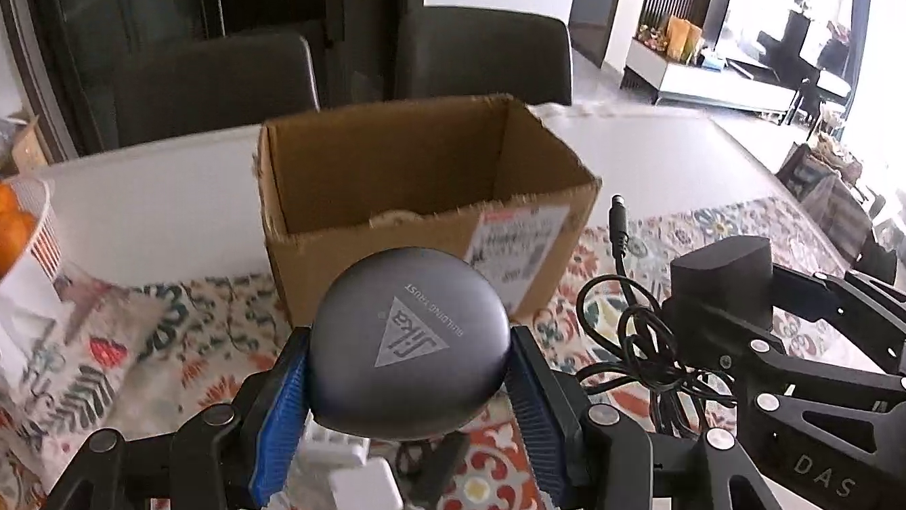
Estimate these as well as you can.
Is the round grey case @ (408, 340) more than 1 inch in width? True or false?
True.

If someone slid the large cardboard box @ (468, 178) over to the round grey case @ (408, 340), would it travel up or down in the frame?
down

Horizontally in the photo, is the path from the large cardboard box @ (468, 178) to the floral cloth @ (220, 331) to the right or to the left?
left

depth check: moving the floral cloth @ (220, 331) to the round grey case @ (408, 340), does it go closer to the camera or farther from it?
closer

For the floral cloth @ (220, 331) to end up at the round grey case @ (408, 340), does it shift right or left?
right

